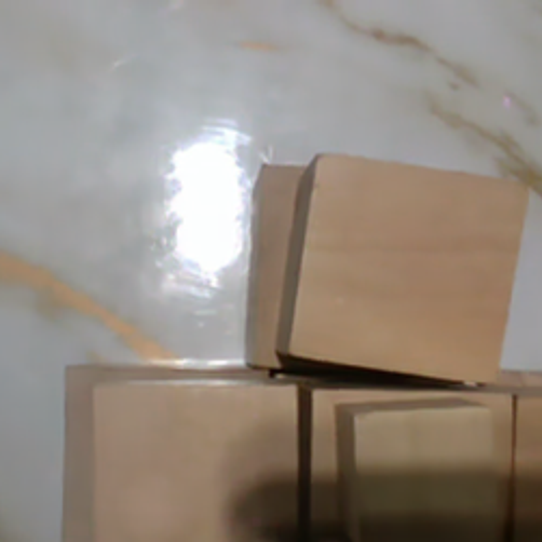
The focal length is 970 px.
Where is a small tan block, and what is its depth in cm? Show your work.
Pixel: (407, 229)
Endpoints: (292, 252), (510, 285)
Span in the image = sqrt((510 - 292)^2 + (285 - 252)^2) = 220 px
Actual span ≈ 5.1 cm
Depth = focal length * actual span / span in the image = 970 * 5.1 / 220 = 22.5 cm
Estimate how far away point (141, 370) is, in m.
0.29
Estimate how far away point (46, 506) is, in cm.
33.9
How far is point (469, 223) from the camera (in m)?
0.23
